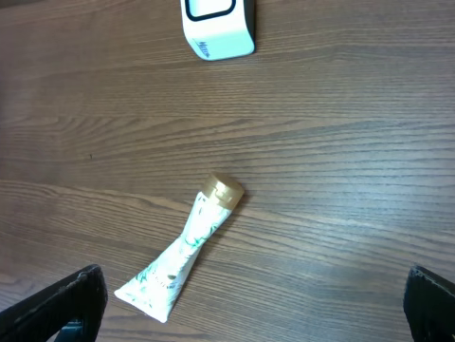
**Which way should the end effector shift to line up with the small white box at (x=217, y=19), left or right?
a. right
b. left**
b.

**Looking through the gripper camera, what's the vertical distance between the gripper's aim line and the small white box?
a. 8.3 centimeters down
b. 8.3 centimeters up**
b.

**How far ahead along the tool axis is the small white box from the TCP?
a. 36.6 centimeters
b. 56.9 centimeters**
a.

